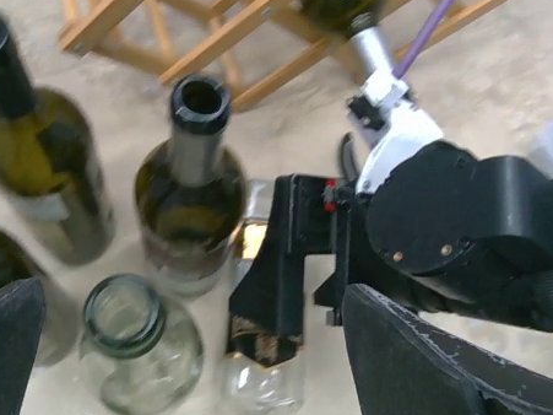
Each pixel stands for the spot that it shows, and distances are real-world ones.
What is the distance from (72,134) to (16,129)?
0.038m

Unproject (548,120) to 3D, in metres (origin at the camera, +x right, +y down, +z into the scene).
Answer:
(0.310, -0.100, 0.641)

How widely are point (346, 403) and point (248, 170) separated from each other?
242 mm

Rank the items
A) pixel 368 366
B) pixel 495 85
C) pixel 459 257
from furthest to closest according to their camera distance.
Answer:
pixel 495 85 → pixel 459 257 → pixel 368 366

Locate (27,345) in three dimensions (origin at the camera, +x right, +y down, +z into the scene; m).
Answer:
(-0.063, 0.035, 0.128)

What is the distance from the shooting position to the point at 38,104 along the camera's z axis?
0.286m

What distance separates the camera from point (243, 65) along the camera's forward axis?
23.12 inches

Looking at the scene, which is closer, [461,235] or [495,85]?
[461,235]

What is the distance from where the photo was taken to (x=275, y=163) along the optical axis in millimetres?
557

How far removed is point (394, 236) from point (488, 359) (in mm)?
151

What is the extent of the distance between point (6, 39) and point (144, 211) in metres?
0.130

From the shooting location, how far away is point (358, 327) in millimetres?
134

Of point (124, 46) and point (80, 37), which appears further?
point (124, 46)

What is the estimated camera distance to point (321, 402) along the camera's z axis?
48.4cm

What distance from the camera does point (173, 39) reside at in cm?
58.6

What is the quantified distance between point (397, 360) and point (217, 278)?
0.368 m

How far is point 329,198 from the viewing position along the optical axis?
0.337 m

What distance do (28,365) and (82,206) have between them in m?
0.256

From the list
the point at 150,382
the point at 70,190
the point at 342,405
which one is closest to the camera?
the point at 150,382

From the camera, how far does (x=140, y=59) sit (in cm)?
43.6

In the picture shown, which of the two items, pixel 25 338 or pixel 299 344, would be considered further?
pixel 299 344

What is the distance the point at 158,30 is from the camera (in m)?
0.482

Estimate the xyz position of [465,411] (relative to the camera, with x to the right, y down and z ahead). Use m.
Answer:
(0.027, 0.029, 0.079)
